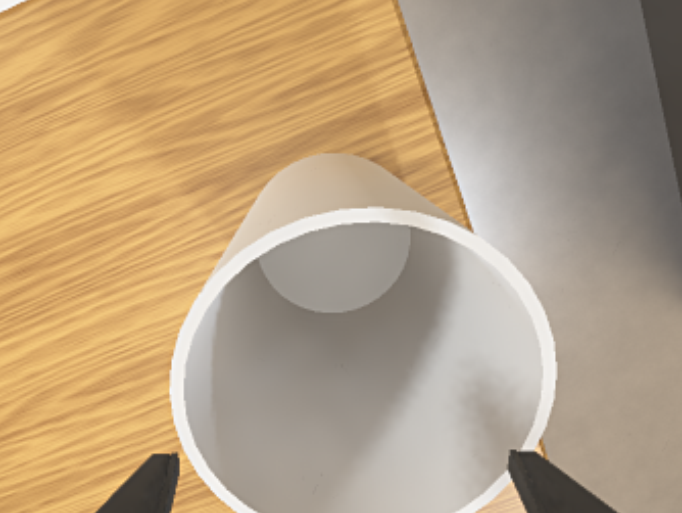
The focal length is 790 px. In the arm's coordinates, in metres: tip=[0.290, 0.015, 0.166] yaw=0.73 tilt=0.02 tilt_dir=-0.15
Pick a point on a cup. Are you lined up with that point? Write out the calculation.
Cup: at (358, 362)
Where the gripper would land: (315, 239)
Error right in the image ~ 0.012 m
Error up in the image ~ -0.031 m
Image right, in the arm's axes = (cos(yaw), sin(yaw)) = (cos(0.73), sin(0.73)) = (0.745, 0.667)
Image up, in the arm's axes = (-sin(yaw), cos(yaw)) = (-0.667, 0.745)
Move = error right * image right + error up * image up = 0.012 * (0.745, 0.667) + (-0.031) * (-0.667, 0.745) = (0.030, -0.015) m
New position = tip + move = (0.290, 0.015) + (0.030, -0.015) = (0.320, 0.000) m
Distance to move = sqrt(0.030**2 + (-0.015)**2) = 0.034 m
Lined up (within 0.02 m)? 0.034 >= 0.02, so no
